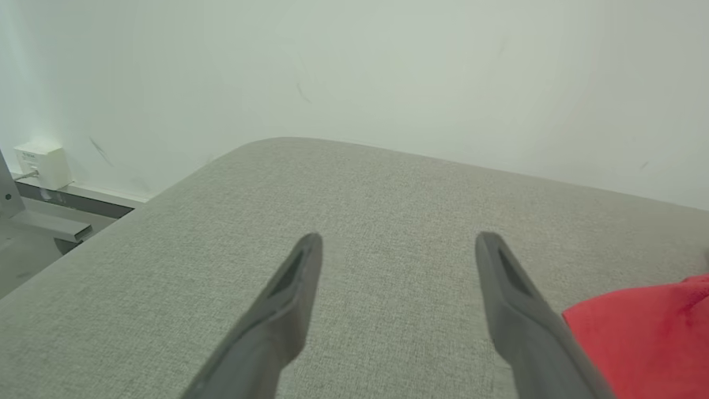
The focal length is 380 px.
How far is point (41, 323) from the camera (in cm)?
23.1
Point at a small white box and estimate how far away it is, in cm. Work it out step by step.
Position in the image: (40, 153)
Endpoints: (35, 141), (52, 189)
Span in pixels = √((52 − 35)² + (189 − 141)²) = 51 px
Physical span ≈ 11.3 cm
Distance from the camera = focal length × physical span / span in pixels = 380 × 11.3 / 51 = 84.2 cm
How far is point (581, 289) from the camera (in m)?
0.287
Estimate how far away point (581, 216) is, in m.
0.386
